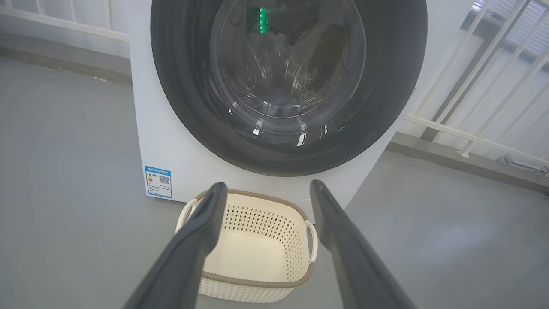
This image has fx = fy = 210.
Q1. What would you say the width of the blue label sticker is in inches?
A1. 2.6 inches, roughly.

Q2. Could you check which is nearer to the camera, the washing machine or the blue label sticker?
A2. The washing machine is in front.

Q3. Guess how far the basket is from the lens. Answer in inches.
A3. That's 20.8 inches.

